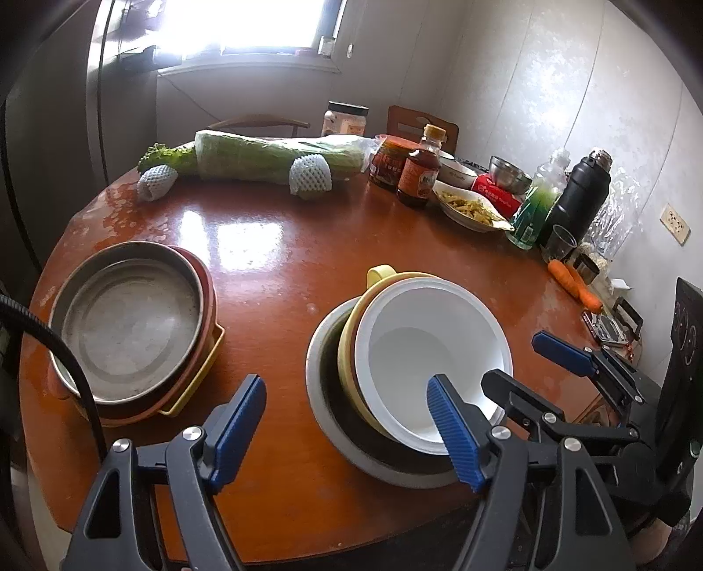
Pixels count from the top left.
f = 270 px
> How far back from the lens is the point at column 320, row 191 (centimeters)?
36.3cm
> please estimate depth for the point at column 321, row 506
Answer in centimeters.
13.7cm
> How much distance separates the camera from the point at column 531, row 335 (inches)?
11.5in
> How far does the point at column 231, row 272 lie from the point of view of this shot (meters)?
0.252m
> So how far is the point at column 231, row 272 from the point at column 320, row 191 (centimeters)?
18.9cm
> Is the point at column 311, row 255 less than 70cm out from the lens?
yes
